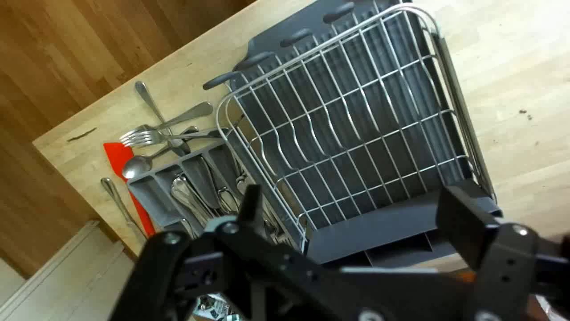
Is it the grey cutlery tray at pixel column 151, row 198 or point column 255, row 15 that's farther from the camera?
grey cutlery tray at pixel column 151, row 198

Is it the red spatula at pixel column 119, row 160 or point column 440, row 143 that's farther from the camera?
red spatula at pixel column 119, row 160

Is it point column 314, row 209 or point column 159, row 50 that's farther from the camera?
point column 159, row 50

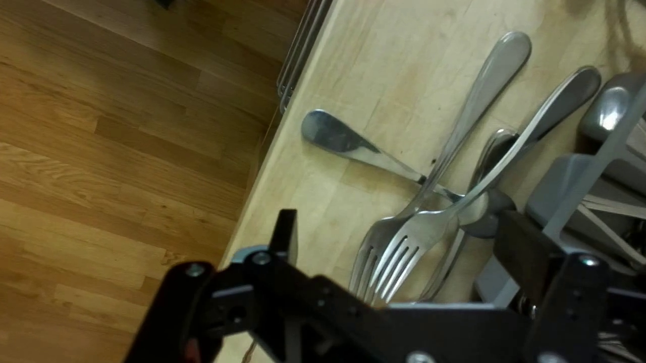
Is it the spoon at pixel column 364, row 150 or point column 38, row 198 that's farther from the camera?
point column 38, row 198

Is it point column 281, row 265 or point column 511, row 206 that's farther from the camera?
point column 511, row 206

